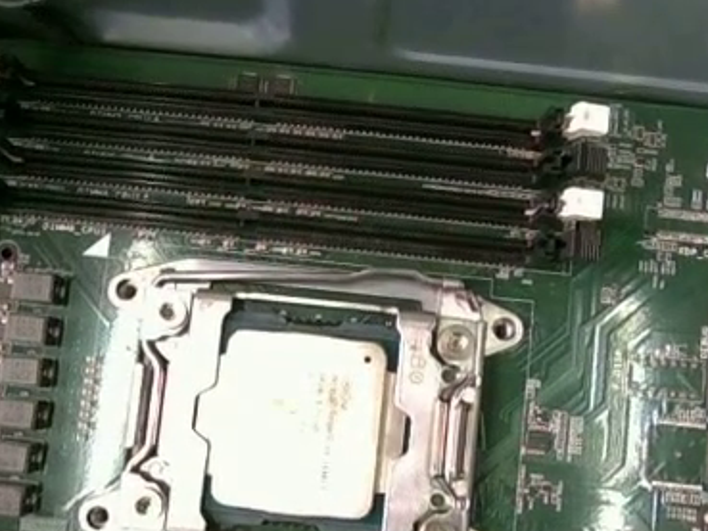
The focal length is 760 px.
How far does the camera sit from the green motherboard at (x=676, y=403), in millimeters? 187 millimeters.
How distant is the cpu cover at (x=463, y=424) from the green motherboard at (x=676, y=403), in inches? 2.1 inches.
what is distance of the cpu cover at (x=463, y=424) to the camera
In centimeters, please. 17.9 centimeters.
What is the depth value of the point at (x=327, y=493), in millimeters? 173 millimeters.
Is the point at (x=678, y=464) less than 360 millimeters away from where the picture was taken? Yes.
